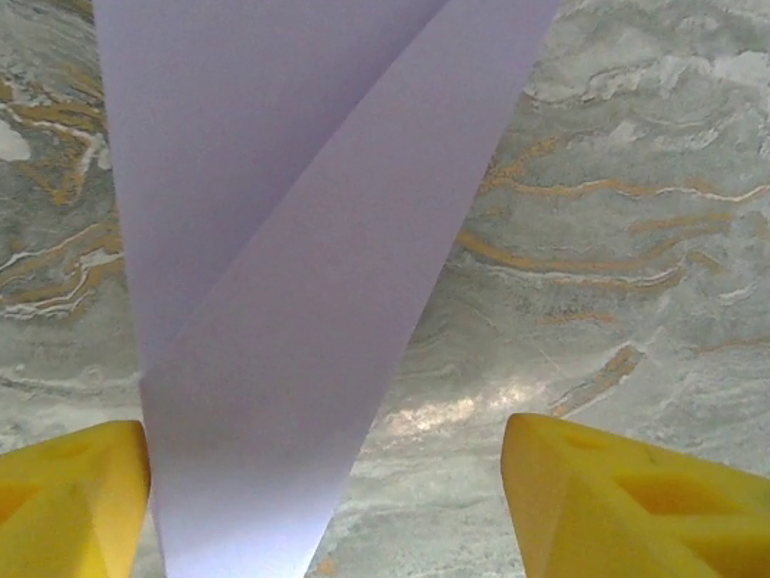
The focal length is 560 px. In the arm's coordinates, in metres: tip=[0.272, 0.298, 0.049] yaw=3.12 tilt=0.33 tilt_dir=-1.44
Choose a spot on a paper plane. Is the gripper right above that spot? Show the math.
Paper plane: pixel (290, 248)
Where the gripper would land: (331, 405)
Error right in the picture ≈ -0.007 m
Error up in the picture ≈ 0.032 m
Picture right, in the arm's axes = (cos(yaw), sin(yaw)) = (cos(3.12), sin(3.12)) = (-1.000, 0.022)
Picture up, in the arm's axes = (-sin(yaw), cos(yaw)) = (-0.022, -1.000)
Move = error right × picture right + error up × picture up = -0.007 × (-1.000, 0.022) + 0.032 × (-0.022, -1.000) = (0.006, -0.032) m
New position = tip + move = (0.272, 0.298) + (0.006, -0.032) = (0.278, 0.266) m
Distance to move = √(0.006² + (-0.032)²) = 0.033 m
Lined up (within 0.02 m)? 0.033 ≥ 0.02, so no
